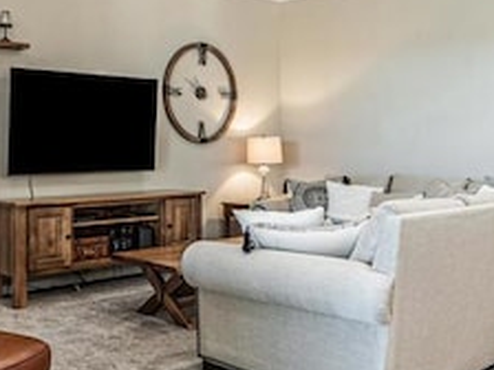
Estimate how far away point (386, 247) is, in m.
2.596
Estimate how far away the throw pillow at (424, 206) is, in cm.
279.1
